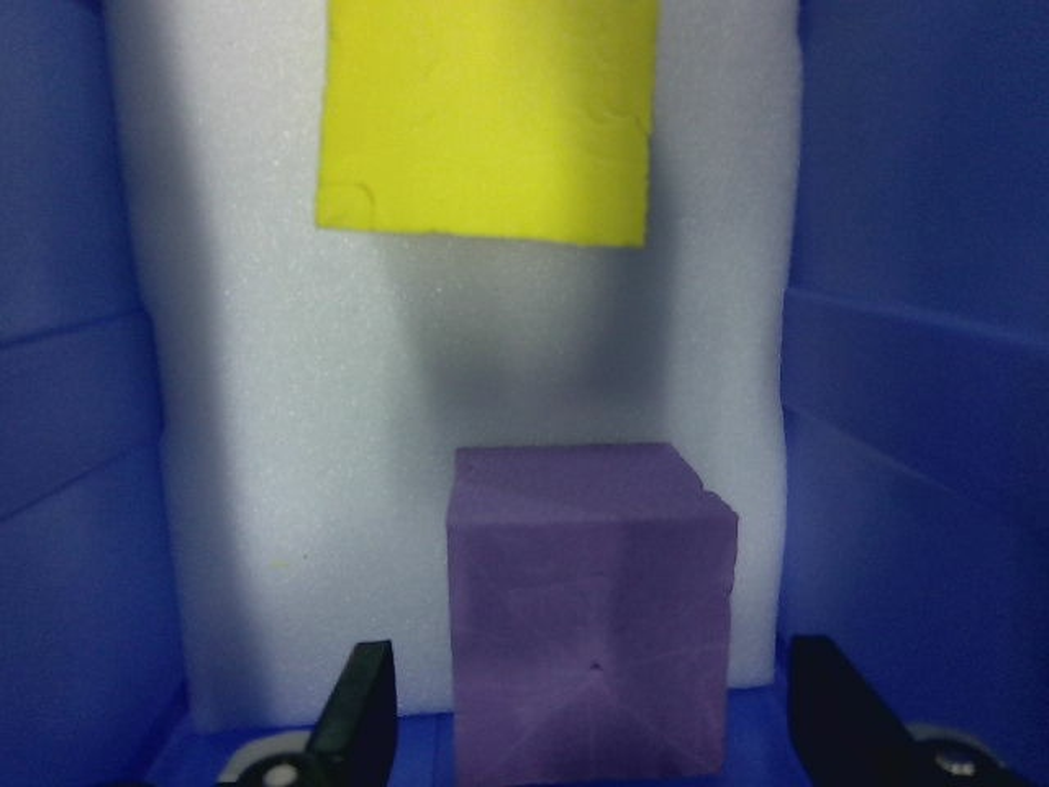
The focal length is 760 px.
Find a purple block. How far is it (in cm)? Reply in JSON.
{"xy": [590, 640], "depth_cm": 15.6}
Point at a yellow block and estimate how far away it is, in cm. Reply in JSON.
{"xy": [489, 115], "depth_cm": 13.3}
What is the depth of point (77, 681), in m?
0.17
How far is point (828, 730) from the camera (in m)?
0.12
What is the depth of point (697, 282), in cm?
20.3
